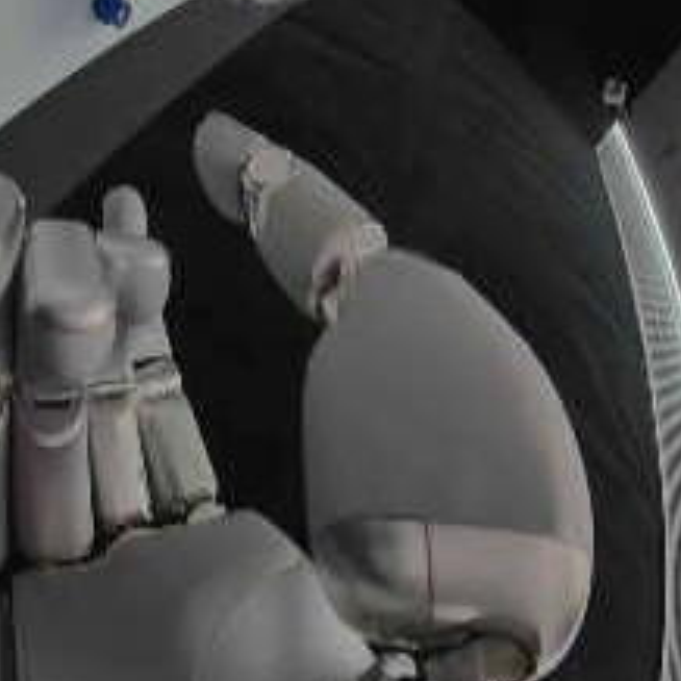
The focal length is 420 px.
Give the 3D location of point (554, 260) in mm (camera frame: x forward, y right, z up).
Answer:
(1607, 862, 227)

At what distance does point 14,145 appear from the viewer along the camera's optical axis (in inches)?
8.24

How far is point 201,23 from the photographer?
0.392 m

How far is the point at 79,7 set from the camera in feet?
0.616

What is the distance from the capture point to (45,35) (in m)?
0.173

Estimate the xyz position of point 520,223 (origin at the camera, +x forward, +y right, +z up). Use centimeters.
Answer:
(154.6, 69.3, 33.2)

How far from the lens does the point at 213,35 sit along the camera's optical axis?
1.474 ft

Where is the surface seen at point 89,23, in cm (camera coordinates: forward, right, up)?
(20.6, -15.5, 16.5)

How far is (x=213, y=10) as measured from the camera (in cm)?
40.4

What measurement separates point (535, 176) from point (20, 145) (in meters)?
2.029

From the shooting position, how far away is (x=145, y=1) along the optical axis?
25.4 centimetres

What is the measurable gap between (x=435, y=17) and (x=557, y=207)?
3.294ft

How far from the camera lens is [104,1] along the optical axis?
7.71 inches

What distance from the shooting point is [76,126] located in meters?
0.275

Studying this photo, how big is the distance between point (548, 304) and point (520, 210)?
0.336 metres

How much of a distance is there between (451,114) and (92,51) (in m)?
1.596
